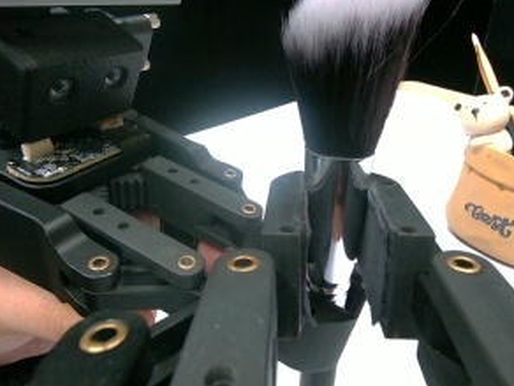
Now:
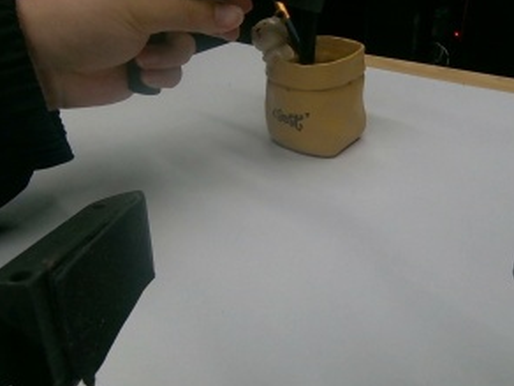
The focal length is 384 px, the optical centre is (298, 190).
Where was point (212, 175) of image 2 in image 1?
hidden
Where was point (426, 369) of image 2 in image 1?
out of view
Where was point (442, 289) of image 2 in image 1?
out of view
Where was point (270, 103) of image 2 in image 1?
[464, 192]
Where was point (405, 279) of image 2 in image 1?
out of view
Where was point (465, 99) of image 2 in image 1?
out of view
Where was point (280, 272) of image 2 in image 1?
out of view
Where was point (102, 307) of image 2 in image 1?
on the gripper
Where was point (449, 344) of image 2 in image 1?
out of view
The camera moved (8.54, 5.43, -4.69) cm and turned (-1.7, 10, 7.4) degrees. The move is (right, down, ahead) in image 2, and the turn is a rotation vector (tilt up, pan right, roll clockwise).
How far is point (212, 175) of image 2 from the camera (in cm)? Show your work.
Same point in image 1: hidden, so can't triangulate
Estimated depth: about 30.5 cm
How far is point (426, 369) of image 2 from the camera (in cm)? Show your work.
Same point in image 1: out of view, so can't triangulate
Estimated depth: about 16.2 cm
